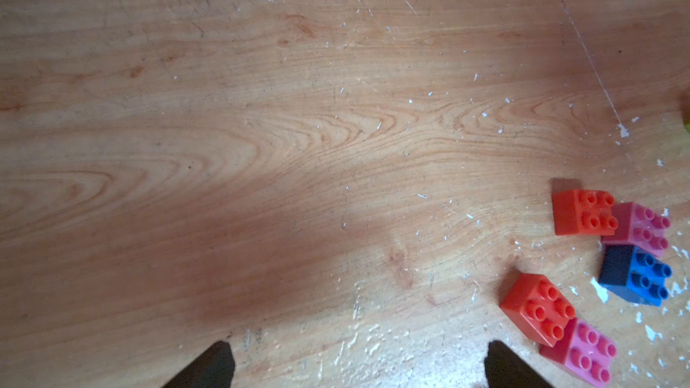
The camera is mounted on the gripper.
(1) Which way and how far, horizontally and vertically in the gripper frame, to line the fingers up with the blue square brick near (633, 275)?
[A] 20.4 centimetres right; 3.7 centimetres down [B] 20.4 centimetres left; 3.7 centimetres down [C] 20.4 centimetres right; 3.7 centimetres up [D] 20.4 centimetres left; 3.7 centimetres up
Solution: [A]
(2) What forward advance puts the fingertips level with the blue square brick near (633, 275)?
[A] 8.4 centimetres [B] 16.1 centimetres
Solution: [A]
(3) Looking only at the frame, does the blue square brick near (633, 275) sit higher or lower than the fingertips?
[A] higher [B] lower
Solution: [A]
